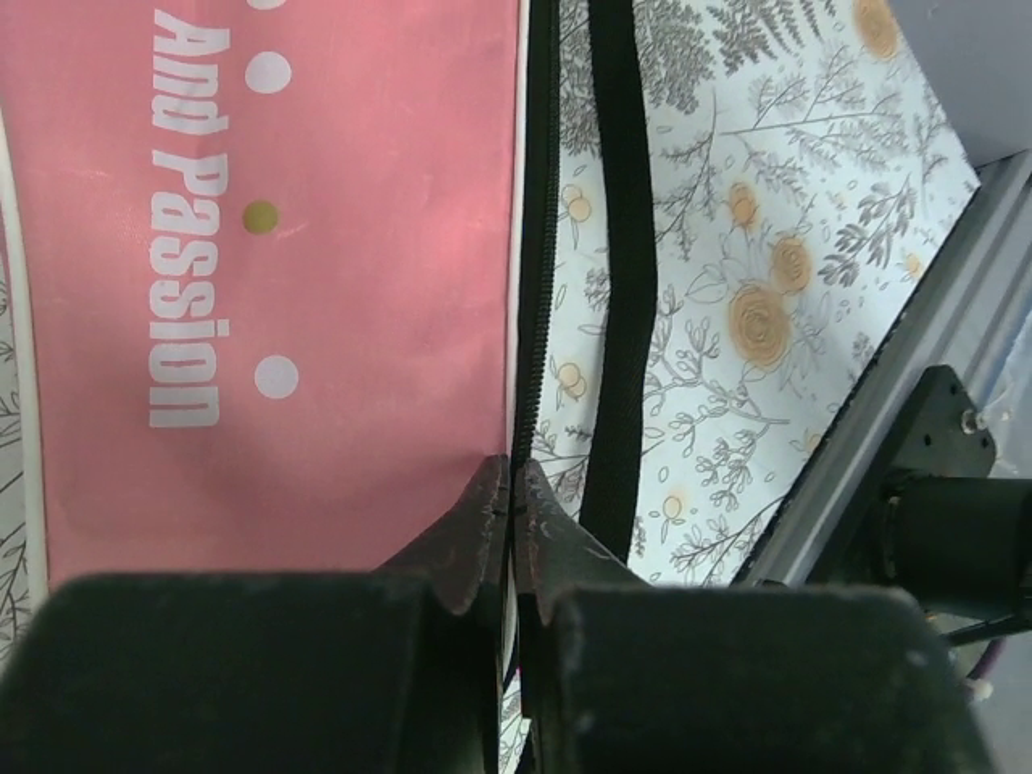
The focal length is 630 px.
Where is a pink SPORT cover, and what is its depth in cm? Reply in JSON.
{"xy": [266, 184], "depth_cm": 15.8}
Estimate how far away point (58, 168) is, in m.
0.144
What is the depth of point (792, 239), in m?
0.303
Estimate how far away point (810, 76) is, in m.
0.323
